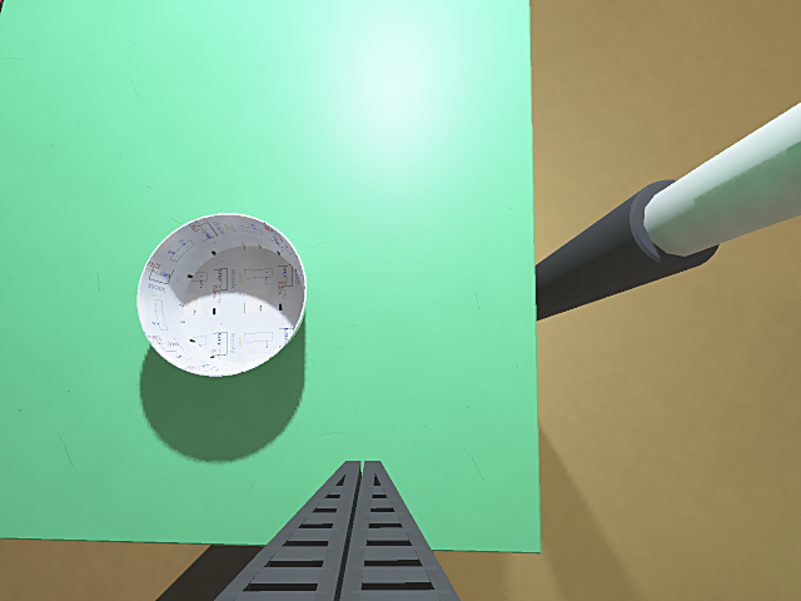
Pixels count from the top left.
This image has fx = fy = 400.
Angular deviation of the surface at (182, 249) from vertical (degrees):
12
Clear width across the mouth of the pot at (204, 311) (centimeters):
12.9
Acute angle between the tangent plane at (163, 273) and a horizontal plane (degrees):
78
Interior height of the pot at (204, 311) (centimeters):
5.0
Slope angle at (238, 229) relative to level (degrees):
78
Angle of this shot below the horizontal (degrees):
79
